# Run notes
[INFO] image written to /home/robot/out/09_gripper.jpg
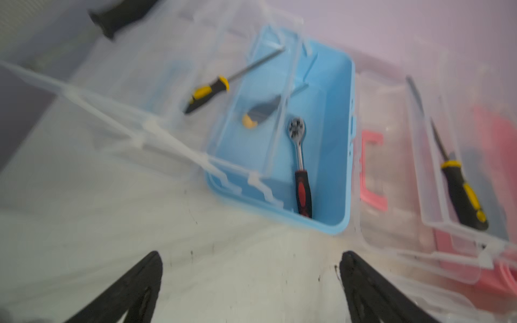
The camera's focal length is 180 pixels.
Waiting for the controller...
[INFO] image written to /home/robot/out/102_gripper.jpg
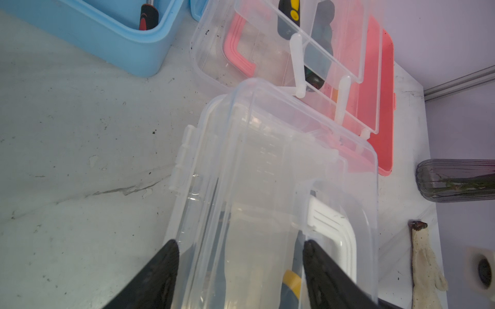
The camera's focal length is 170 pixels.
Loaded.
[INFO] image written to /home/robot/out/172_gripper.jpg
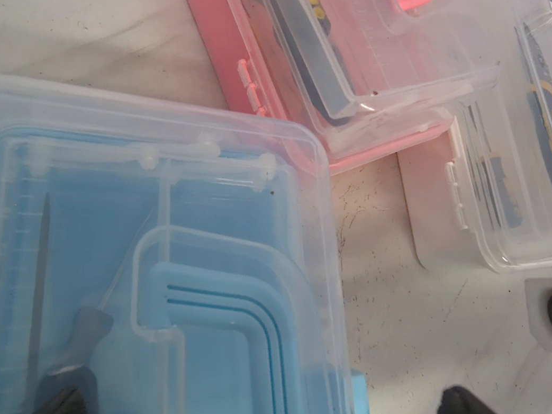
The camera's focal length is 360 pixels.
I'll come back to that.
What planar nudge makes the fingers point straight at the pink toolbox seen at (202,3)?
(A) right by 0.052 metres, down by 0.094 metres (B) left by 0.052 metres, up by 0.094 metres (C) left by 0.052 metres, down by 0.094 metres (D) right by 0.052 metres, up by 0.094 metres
B
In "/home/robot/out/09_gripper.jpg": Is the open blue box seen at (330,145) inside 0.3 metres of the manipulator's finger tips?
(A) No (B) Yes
B
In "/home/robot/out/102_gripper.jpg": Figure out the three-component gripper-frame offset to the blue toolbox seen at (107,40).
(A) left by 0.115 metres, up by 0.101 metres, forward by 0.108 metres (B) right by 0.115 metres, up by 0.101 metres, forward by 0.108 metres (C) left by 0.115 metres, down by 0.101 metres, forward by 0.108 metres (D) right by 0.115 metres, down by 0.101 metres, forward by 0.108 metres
A
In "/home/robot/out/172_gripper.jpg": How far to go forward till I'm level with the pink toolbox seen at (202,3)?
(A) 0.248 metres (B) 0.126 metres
A
